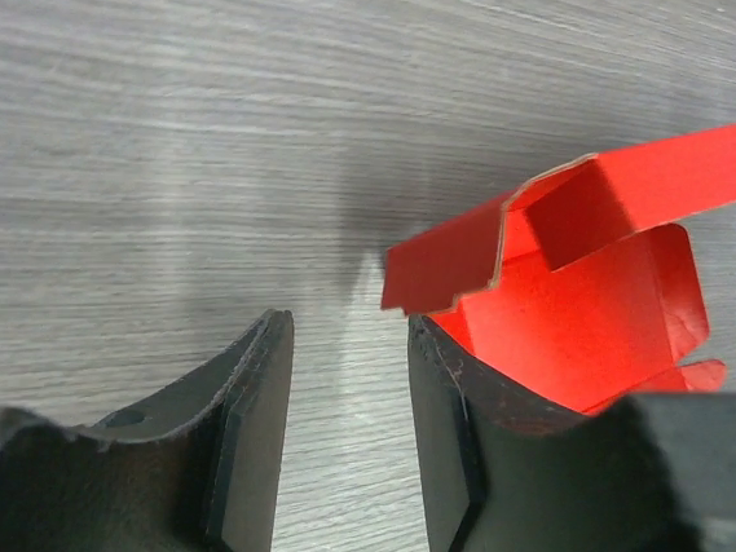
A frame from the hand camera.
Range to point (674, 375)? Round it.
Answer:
27 cm
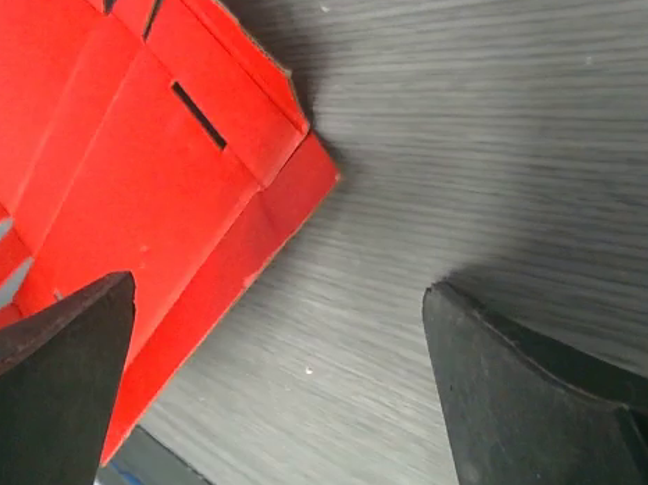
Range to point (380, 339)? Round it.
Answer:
17 cm
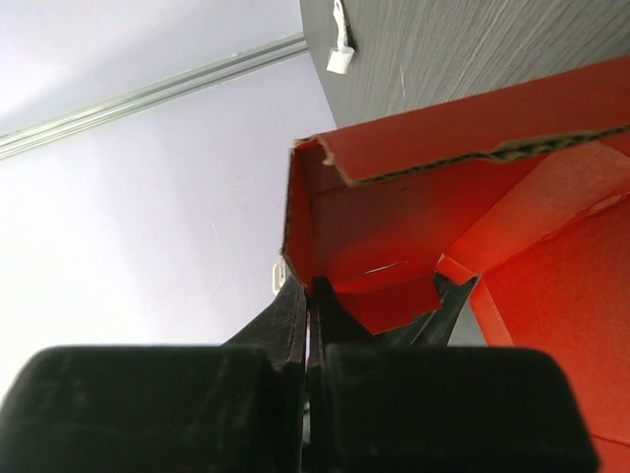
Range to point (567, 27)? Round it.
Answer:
11 cm
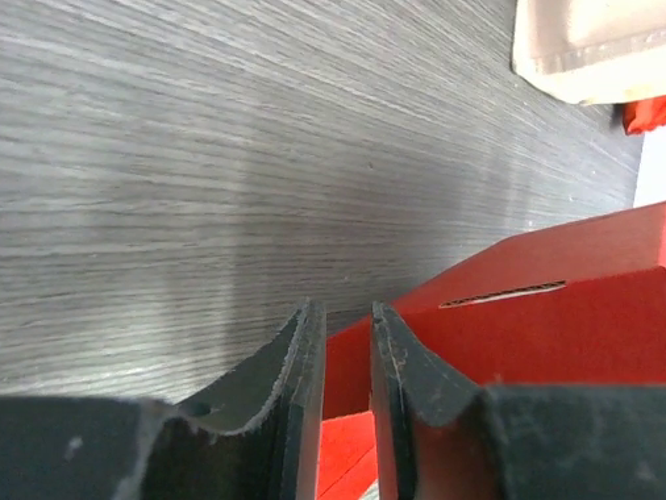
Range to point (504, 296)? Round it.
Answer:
13 cm
